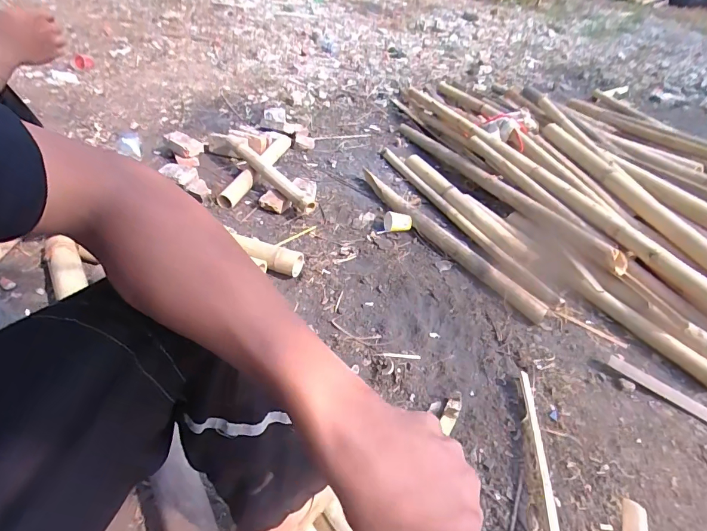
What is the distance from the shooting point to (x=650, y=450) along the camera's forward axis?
805 millimetres

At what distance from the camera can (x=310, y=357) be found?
238mm

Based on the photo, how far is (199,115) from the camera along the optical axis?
1779 millimetres

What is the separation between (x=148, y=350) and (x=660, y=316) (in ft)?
3.872

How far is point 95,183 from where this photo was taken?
0.259 meters

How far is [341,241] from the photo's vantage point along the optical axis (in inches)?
49.31

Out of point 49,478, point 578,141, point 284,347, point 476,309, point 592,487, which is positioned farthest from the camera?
point 578,141

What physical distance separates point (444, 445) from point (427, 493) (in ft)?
0.129

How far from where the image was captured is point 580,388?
2.973 feet

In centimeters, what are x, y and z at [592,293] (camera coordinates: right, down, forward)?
(66.4, 7.9, 110.2)

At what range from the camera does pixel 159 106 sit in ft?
6.063

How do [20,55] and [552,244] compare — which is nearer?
[20,55]

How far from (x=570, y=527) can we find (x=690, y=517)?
0.233 meters

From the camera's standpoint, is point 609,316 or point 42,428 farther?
point 609,316

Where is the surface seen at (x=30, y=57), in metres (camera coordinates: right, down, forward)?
(-0.619, -0.397, 0.758)

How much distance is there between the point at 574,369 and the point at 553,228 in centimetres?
50.2

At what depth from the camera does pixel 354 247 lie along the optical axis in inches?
48.24

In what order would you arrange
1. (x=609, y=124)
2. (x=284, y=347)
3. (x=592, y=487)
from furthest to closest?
(x=609, y=124), (x=592, y=487), (x=284, y=347)

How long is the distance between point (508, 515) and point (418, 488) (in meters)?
0.618

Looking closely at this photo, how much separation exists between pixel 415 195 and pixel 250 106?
0.930 meters

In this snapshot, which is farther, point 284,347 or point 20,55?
point 20,55

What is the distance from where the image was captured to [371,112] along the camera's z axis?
2.024 metres

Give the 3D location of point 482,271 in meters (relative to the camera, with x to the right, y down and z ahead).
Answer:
(0.380, 0.017, 1.171)
